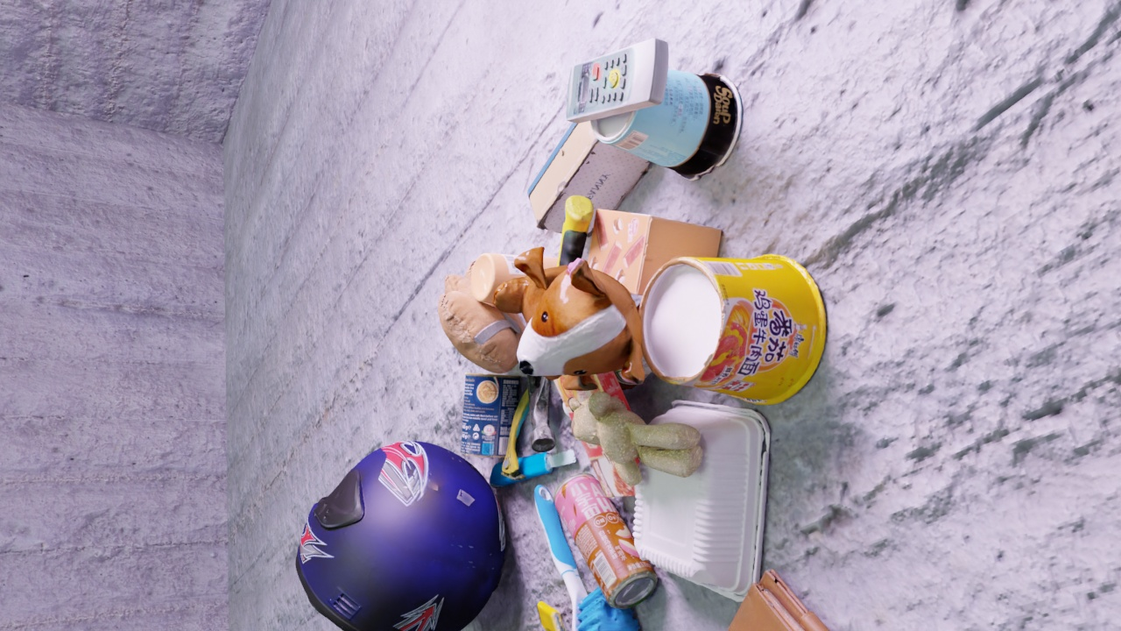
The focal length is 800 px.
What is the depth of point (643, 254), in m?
0.771
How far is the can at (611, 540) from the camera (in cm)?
86.3
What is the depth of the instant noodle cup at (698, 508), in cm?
75.6
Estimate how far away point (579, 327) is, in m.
0.669
